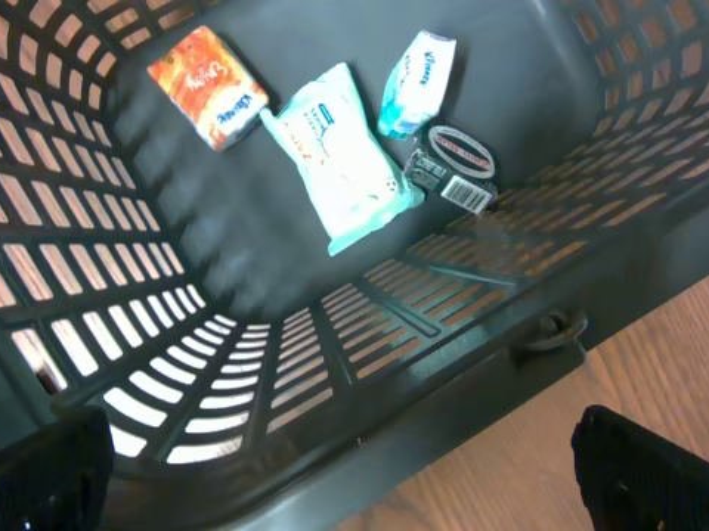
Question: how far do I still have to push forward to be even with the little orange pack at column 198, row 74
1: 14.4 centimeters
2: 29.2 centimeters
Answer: 2: 29.2 centimeters

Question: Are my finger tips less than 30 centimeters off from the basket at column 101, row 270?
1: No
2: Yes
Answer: 2: Yes

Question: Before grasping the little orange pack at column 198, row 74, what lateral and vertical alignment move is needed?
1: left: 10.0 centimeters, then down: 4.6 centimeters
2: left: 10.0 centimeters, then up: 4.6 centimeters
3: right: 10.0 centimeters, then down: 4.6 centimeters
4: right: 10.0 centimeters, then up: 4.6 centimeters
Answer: 2: left: 10.0 centimeters, then up: 4.6 centimeters

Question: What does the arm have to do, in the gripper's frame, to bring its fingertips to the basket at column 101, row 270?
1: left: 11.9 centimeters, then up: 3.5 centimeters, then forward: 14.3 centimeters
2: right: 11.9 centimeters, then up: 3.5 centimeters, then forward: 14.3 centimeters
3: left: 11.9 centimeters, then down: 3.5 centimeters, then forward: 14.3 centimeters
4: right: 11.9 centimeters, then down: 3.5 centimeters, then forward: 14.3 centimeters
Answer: 3: left: 11.9 centimeters, then down: 3.5 centimeters, then forward: 14.3 centimeters

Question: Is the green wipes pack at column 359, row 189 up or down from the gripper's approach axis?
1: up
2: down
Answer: 2: down

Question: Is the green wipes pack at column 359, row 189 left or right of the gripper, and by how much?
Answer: right: 1.4 centimeters

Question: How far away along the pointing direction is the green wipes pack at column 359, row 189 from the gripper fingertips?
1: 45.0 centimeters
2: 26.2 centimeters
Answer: 2: 26.2 centimeters

